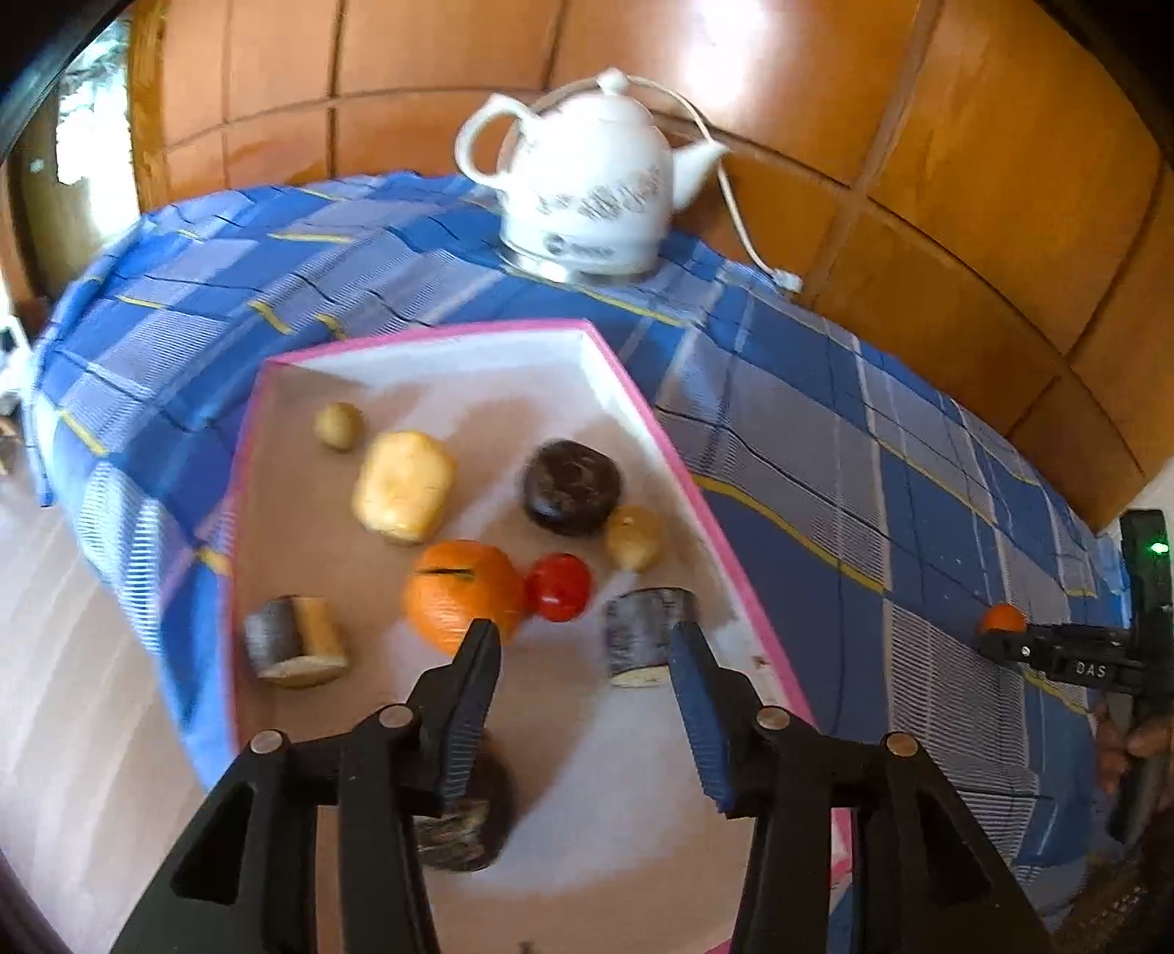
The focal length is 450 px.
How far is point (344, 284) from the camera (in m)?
0.29
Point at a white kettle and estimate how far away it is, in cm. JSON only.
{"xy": [588, 184], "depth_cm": 28.0}
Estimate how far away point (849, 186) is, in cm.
33.7
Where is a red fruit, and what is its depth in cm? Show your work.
Location: (560, 585)
Edges: (545, 619), (571, 555)
Span in pixels = sqrt((571 - 545)^2 + (619 - 555)^2) = 69 px
Physical span: about 2.5 cm
Distance from the camera = focal length * physical span / span in pixels = 450 * 2.5 / 69 = 16.3 cm
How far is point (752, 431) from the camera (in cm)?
26.6
